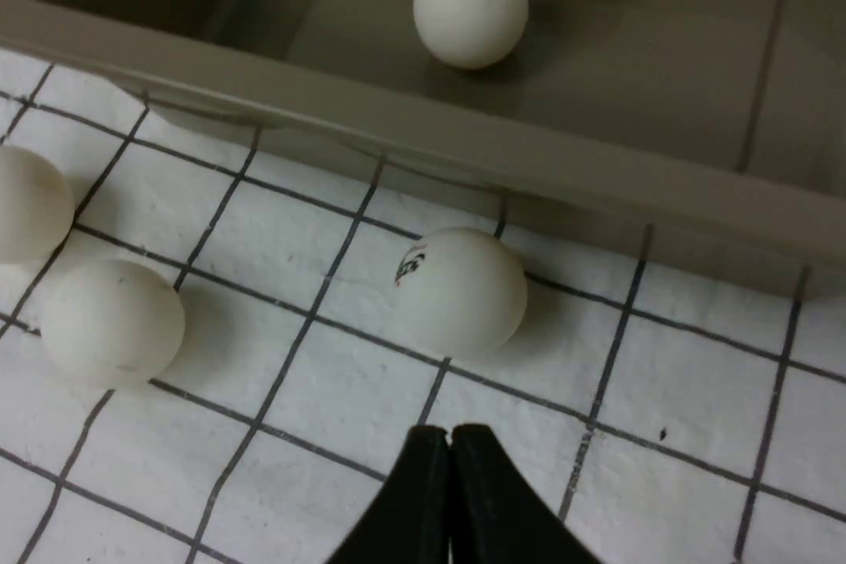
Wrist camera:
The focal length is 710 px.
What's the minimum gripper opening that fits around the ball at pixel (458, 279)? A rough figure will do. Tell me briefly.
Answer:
The width across the ball at pixel (458, 279) works out to 0.04 m.
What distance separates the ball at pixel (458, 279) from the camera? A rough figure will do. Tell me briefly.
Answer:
The ball at pixel (458, 279) appears at a camera distance of 0.20 m.
